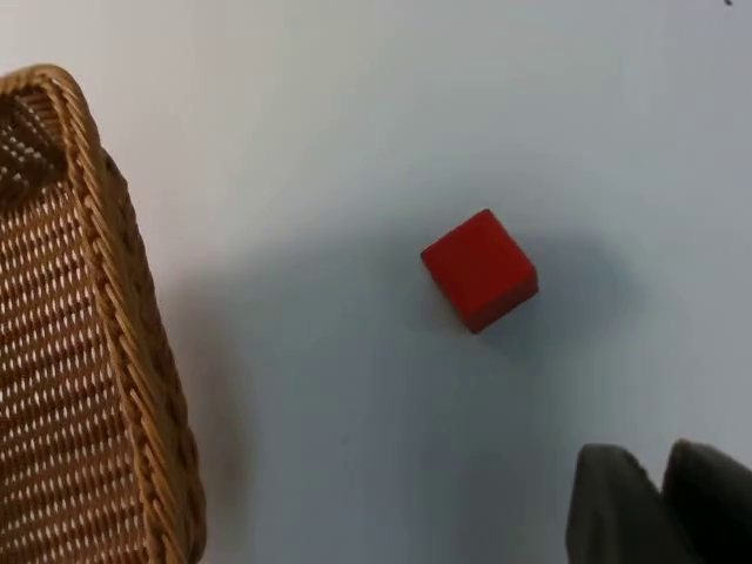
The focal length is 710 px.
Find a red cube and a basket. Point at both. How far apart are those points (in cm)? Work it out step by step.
Red cube: at (476, 263), depth ≈ 41.5 cm
Basket: at (100, 484), depth ≈ 41.5 cm
Offset in the image plane ≈ 25.1 cm
Depth offset = 41.5 − 41.5 = 0.0 cm
Total distance = √(offset in the image plane² + depth offset²) = √(25.1² + 0.0²) = 25.1 cm
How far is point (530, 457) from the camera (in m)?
0.425
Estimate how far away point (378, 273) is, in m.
0.484
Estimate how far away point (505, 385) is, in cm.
44.1
